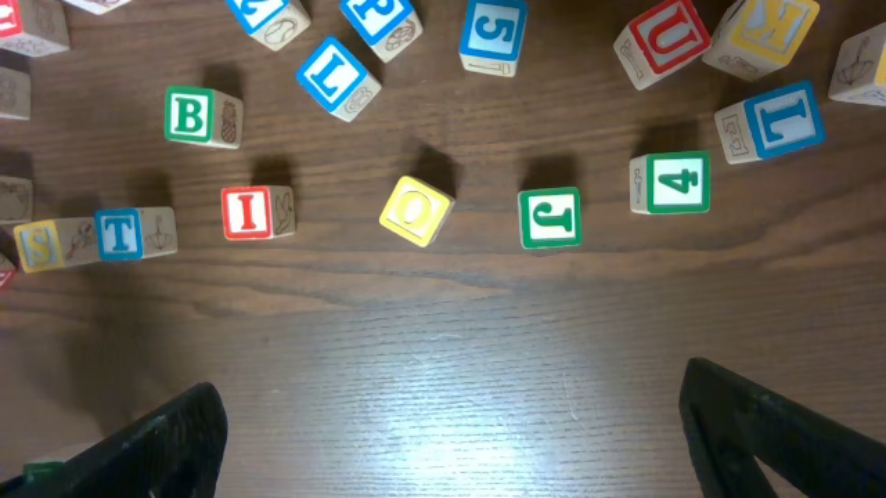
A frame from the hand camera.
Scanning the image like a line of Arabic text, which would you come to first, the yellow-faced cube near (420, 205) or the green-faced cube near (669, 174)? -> the green-faced cube
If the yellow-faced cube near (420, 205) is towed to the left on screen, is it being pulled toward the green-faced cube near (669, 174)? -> no
